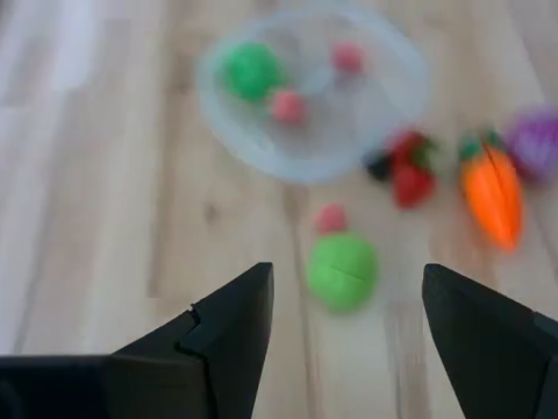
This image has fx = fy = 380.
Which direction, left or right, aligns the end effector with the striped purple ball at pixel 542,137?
Right.

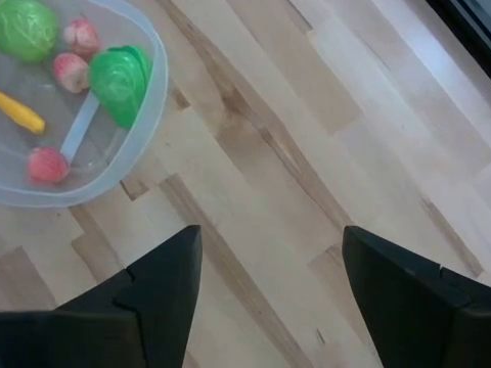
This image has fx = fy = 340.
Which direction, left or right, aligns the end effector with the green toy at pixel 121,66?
Left.

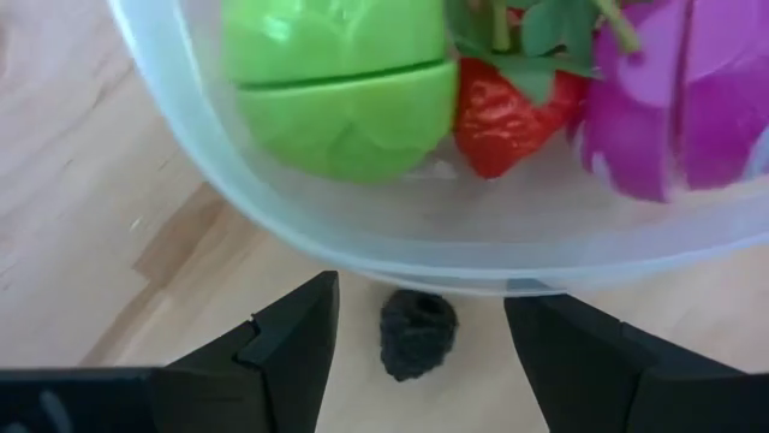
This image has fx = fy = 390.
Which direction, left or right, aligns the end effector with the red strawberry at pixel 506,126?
Right.

